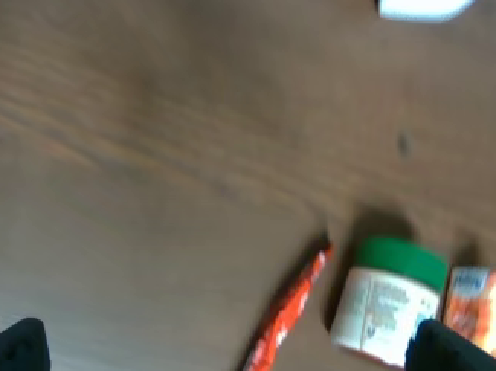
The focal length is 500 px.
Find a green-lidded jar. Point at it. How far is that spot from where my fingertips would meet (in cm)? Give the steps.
Where the fingertips would meet: at (219, 347), depth ≈ 9.5 cm
Green-lidded jar: at (399, 272), depth ≈ 34.3 cm
Forward = object depth − fingertip depth = 34.3 − 9.5 = 24.8 cm
Right of the fingertips ≈ 12.2 cm
Down from the fingertips ≈ 3.6 cm
Straight-line distance = √(forward² + right² + down²) = √(24.8² + 12.2² + 3.6²) = 27.9 cm
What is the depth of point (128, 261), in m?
0.35
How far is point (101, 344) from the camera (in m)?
0.34
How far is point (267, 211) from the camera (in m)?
0.39
